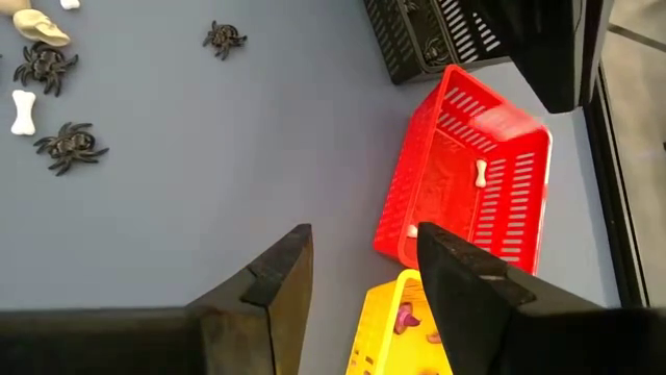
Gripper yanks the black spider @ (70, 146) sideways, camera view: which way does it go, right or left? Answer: right
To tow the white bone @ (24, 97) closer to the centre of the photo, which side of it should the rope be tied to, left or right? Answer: right
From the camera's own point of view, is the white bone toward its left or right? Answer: left
